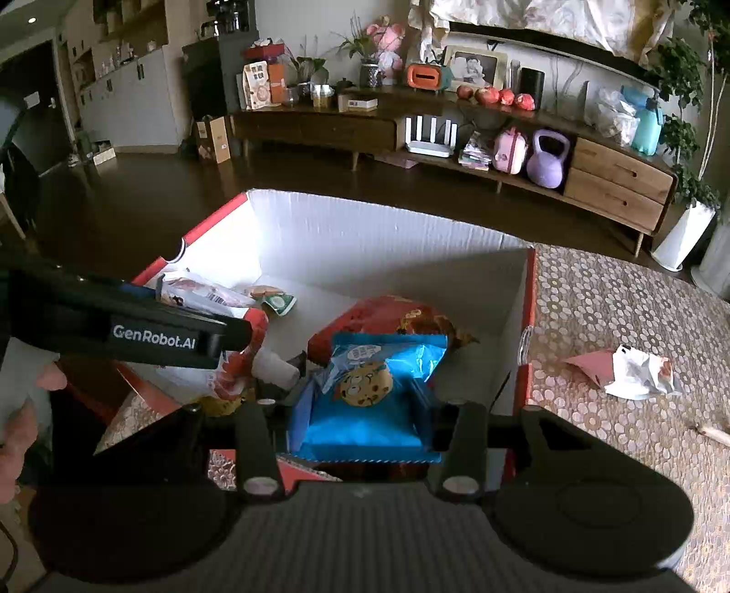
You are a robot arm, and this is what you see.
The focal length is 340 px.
Say the depth of point x=499, y=279. (in cm) Answer in JSON.
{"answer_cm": 27.5}

How distant is point x=537, y=370 from point x=347, y=324? (in cm) Answer in JSON.
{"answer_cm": 18.4}

Is point x=264, y=448 set back farther from the camera than point x=347, y=324? Answer in JSON.
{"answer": false}

camera to point x=348, y=410 distance pls
(in cm) Answer in JSON.
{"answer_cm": 12.3}

Find which of point x=186, y=166 and point x=273, y=181 lies farther from the camera. Answer in JSON.
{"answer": "point x=186, y=166"}

